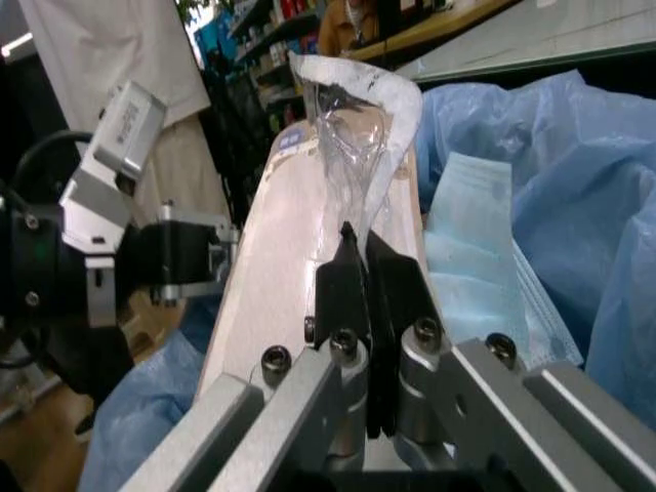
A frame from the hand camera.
Operator: How far does the spot at pixel (201, 108) lie from the point of view of this shot (inches)? Just the number.
Robot: 35.3
Operator: What's the distance from my viewpoint to the spot at pixel (33, 232) (inches)? Just the number.
Robot: 6.4
Operator: How far is the spot at pixel (42, 238) from where the picture was taken (inches)? Just the number.
Robot: 6.4
Operator: Is the spot at pixel (165, 81) further away from the camera than the spot at pixel (128, 145)? Return a boolean.
Robot: True
Operator: Measure how much further back the spot at pixel (178, 140) is relative to the spot at pixel (103, 176). (in inches) Just the number.
Robot: 27.3
Operator: The spot at pixel (201, 108) to the spot at pixel (128, 145), how far (inches)? Just the number.
Robot: 30.8
Operator: Can you estimate how far the spot at pixel (165, 81) is from the spot at pixel (178, 140) (inches)? Just the number.
Robot: 4.5
